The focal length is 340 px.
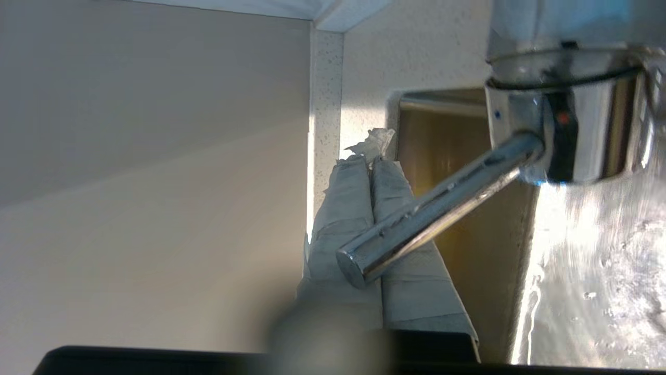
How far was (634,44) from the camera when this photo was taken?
3.33 inches

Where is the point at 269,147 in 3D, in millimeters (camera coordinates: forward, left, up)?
(522, 103, 64)

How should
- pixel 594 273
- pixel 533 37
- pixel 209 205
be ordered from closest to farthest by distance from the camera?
1. pixel 533 37
2. pixel 594 273
3. pixel 209 205

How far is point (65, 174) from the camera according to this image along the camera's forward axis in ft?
1.466

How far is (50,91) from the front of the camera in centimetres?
42.4

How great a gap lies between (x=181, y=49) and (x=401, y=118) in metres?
0.317

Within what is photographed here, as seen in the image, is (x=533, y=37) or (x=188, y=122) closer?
(x=533, y=37)

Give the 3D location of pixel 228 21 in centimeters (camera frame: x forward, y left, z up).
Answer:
(46.8, 15.1, 23.4)

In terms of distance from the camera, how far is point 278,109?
513 millimetres

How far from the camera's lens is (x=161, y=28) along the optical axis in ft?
1.464

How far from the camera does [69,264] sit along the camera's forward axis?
0.472 m

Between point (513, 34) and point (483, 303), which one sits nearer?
point (513, 34)

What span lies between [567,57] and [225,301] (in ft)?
1.866

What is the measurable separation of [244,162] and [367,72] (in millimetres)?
229

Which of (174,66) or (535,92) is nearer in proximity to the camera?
(535,92)

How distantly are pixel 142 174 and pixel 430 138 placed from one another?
39.4 centimetres

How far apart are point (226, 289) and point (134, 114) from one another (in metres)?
0.297

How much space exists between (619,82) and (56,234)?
23.56 inches

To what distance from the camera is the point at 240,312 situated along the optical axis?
56.5cm

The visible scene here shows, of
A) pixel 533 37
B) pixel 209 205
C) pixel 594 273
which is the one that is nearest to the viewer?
pixel 533 37

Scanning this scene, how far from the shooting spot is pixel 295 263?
1.886 ft

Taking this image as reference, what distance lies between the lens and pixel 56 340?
1.608 ft

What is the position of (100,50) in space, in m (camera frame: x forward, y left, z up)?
(0.431, 0.305, 0.178)
